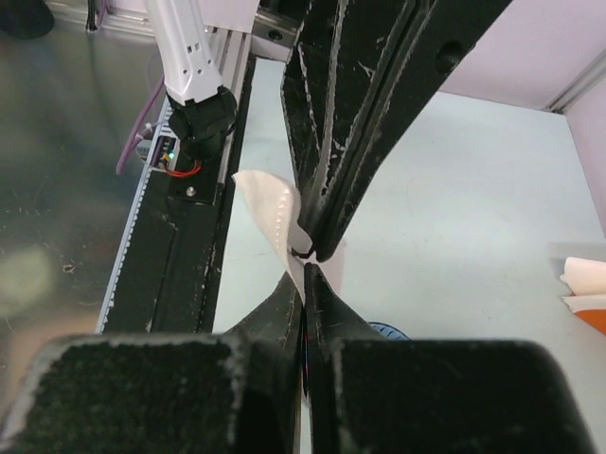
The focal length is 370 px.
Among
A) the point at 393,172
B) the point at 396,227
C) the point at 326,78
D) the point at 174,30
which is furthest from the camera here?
the point at 393,172

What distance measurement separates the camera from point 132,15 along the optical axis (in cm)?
73.7

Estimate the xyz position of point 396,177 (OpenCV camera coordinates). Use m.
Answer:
(0.163, -0.095, 0.679)

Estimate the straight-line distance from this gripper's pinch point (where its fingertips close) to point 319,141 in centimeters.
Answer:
5.1

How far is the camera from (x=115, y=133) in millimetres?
615

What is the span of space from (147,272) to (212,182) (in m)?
0.174

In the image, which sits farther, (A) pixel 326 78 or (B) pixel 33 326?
(B) pixel 33 326

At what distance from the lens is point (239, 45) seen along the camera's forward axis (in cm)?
75.1

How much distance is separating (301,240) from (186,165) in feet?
1.697

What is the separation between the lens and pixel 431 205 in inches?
26.24

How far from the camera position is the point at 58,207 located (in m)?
0.544

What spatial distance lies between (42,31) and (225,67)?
0.335 m

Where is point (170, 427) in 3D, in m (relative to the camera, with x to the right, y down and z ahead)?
(-0.011, 0.016, 0.029)

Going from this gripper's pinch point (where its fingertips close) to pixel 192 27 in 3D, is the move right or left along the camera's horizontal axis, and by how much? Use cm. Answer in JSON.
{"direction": "left", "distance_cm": 13.1}

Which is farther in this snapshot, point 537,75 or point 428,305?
point 537,75

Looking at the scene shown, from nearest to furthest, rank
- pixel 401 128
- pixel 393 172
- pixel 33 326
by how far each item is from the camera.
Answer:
pixel 401 128 < pixel 33 326 < pixel 393 172

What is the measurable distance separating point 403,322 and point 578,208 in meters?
0.461

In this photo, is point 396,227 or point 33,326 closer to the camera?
point 33,326

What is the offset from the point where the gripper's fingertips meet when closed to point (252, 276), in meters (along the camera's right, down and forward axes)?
(-0.080, 0.054, 0.404)

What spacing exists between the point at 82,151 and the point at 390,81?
24.44 inches

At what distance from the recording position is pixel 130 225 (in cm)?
55.0

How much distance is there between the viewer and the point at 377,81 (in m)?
0.112

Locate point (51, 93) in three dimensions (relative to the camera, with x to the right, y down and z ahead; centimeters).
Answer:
(-43.8, -23.4, 62.8)

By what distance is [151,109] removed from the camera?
65.1cm

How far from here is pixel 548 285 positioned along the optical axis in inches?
25.13

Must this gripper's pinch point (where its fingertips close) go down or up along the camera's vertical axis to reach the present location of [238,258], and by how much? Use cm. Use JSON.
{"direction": "down", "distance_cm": 2.8}
